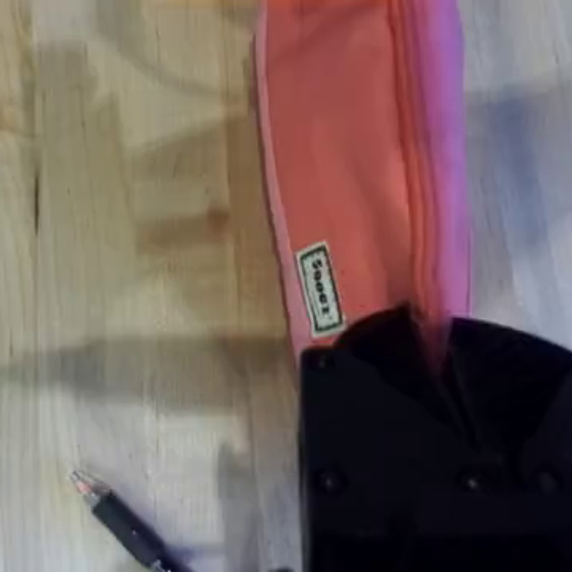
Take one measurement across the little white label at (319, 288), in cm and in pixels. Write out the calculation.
True span ≈ 3.6 cm
Edge pixels: (311, 246), (329, 333)
Span in pixels = √((329 - 311)² + (333 - 246)²) = 89 px
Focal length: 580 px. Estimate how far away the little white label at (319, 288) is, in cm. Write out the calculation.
Depth = focal length × true span / span in pixels = 580 × 3.6 / 89 = 23.5 cm
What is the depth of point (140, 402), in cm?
25.9
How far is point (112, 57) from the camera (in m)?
0.292
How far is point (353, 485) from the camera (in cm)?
11.1
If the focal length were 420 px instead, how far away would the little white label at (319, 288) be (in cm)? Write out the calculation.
Depth = focal length × true span / span in pixels = 420 × 3.6 / 89 = 17.0 cm
